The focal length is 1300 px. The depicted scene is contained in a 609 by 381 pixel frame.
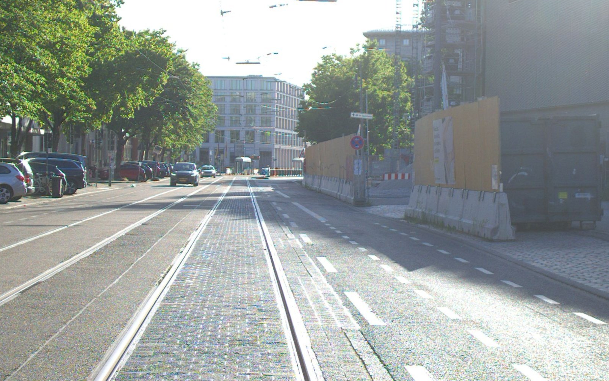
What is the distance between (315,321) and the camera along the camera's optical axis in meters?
12.6

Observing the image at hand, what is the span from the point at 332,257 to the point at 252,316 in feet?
28.0

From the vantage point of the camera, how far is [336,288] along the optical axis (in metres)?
16.0

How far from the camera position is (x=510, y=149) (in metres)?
27.2

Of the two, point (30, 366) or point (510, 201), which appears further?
point (510, 201)

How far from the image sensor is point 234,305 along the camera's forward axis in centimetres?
1357

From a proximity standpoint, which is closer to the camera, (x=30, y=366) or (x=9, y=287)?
(x=30, y=366)

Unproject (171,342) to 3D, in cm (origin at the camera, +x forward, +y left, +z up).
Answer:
(1103, 114, -128)

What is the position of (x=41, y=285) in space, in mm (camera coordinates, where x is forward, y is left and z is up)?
(15283, 3098, -1115)

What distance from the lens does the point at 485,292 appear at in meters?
16.1

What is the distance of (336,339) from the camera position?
11.2 m

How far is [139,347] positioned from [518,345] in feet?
10.9

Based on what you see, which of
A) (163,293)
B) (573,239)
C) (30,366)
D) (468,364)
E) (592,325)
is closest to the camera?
(30,366)

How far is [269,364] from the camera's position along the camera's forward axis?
9796 mm

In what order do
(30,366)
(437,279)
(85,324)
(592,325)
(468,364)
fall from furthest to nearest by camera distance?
1. (437,279)
2. (592,325)
3. (85,324)
4. (468,364)
5. (30,366)

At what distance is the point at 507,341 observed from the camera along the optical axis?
11685mm

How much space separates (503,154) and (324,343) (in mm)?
17689

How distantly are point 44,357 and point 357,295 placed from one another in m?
5.99

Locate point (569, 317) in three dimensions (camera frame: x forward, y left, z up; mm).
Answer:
(13865, -2822, -1343)

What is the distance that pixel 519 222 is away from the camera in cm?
2713

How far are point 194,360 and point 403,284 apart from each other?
24.2 ft

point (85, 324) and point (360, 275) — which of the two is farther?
point (360, 275)

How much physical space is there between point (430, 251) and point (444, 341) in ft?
39.1
